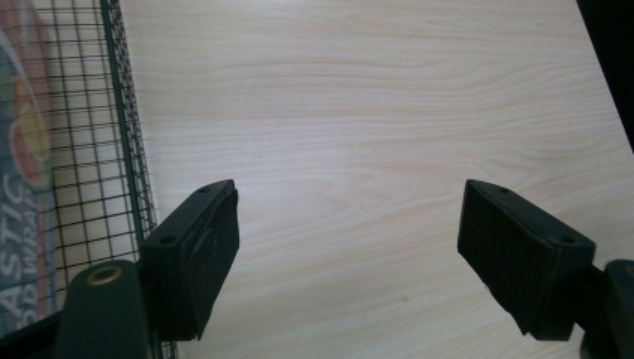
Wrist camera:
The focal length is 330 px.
### Say the depth of pixel <91, 133>. Answer in inches.
8.8 inches.

### Would you say pixel <263, 253> sits under 5 inches away from the camera? Yes or no?
No.

### I need to know which of pixel <452, 56> and pixel <591, 97> is farther from the camera.
Pixel <591, 97>.

